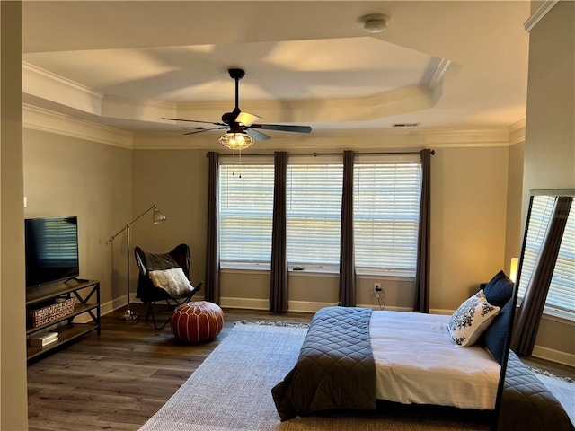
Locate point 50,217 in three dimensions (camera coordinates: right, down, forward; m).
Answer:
(-2.62, 0.02, 4.15)

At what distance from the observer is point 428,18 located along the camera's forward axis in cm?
189

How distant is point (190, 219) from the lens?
18.6ft

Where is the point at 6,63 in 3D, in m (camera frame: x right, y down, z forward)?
(-0.86, -0.47, 1.15)

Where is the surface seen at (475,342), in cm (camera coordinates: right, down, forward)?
(147, 99, 293)

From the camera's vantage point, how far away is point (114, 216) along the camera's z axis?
17.8 ft

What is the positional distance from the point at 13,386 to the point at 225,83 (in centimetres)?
318

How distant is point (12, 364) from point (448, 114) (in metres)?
4.20

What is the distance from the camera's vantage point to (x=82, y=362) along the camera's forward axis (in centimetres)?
367

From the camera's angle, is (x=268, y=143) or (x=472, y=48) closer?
(x=472, y=48)

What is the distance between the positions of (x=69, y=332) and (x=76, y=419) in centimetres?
161

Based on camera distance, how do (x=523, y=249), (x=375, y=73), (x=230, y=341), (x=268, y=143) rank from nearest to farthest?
(x=523, y=249) < (x=375, y=73) < (x=230, y=341) < (x=268, y=143)

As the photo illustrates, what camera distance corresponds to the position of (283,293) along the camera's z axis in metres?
5.36

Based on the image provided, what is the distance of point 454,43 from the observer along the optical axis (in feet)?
7.16

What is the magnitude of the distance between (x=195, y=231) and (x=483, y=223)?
4.08 metres

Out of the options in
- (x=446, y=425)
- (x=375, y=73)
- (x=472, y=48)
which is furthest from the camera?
(x=375, y=73)

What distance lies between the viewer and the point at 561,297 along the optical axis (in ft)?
5.08

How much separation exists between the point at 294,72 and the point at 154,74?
51.2 inches

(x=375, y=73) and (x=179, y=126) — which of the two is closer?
(x=375, y=73)

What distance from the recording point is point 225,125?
370cm

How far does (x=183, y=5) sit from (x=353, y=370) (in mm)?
2454

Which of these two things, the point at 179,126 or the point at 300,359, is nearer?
the point at 300,359

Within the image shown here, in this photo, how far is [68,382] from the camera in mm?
3285
